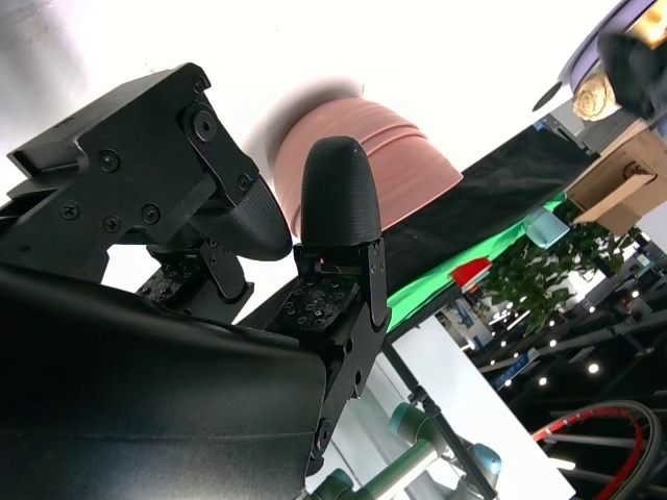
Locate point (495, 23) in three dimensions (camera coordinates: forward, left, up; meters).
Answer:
(0.380, -0.149, 0.215)

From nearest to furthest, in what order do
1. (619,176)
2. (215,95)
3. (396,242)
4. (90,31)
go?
(90,31), (215,95), (396,242), (619,176)

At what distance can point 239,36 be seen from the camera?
0.704ft

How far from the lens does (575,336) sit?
450.1 cm

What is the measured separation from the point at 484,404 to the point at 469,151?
5.116 feet

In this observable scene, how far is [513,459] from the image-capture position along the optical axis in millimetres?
1836

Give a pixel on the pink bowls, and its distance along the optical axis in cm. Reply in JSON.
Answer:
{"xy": [401, 172], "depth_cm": 28.4}

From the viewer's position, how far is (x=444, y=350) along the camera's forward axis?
1947 mm

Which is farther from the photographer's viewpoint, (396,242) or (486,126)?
(396,242)

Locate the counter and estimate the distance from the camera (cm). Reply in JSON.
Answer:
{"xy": [314, 43], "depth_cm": 25.4}

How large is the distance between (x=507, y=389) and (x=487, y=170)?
449.9cm

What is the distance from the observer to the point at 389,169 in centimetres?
28.5

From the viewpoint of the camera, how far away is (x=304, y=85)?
0.926 ft

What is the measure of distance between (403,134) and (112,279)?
255mm

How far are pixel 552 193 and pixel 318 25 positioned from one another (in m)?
0.960

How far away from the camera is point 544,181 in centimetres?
103.7

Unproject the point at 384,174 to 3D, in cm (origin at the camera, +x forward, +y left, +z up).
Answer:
(28.4, -3.3, 5.4)

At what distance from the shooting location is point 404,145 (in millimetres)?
291

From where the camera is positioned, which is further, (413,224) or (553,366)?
(553,366)
